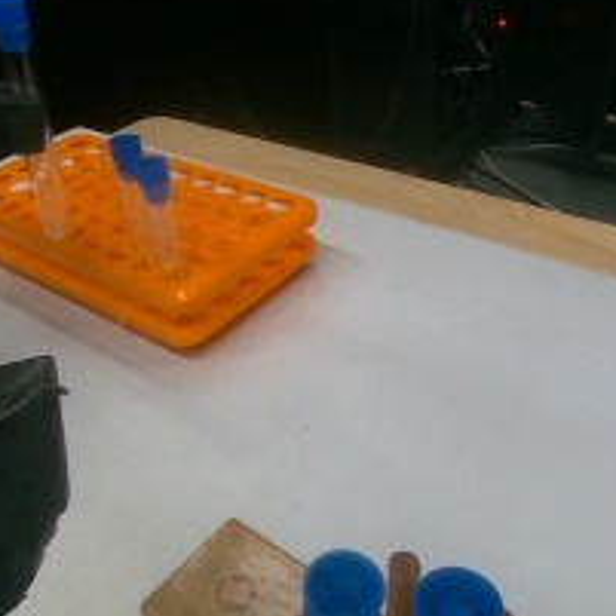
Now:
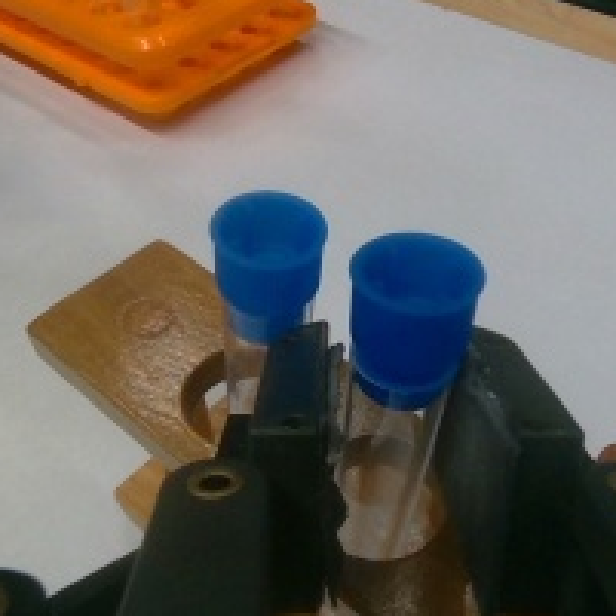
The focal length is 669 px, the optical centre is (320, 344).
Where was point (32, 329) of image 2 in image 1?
[145, 608]
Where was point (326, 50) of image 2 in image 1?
[326, 269]
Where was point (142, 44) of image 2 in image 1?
[179, 295]
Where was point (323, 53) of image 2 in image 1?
[324, 272]
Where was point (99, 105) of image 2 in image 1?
[137, 335]
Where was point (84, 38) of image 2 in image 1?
[127, 288]
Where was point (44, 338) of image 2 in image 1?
out of view
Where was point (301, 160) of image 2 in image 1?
[316, 377]
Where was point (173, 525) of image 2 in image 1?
on the gripper
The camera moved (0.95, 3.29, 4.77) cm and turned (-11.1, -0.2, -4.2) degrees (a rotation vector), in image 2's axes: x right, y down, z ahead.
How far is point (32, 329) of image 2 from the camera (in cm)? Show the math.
In image 1: (145, 608)
Lens distortion: small
Corrected for the turn = (145, 608) rotated by (11.1, 0.2, 4.2) degrees = (143, 455)
Disparity in y = 455 − 329 = 126 px
Pixels from centre = 455 − 344 = 111 px
Depth = (focal length × move down − pixels from centre × move ahead) / disparity = (669 × 3.29 − 111 × 4.77) / 126 = (2201.01 − 529.47) / 126 = 1671.54 / 126 = 13.3 cm
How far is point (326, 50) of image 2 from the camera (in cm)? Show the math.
In image 1: (326, 269)
Lens distortion: small
Corrected for the turn = (326, 269) rotated by (11.1, 0.2, 4.2) degrees = (339, 134)
Disparity in y = 134 − 50 = 84 px
Pixels from centre = 134 − 344 = -210 px
Depth = (focal length × move down − pixels from centre × move ahead) / disparity = (669 × 3.29 − (-210) × 4.77) / 84 = (2201.01 − (-1001.7)) / 84 = 3202.71 / 84 = 38.1 cm
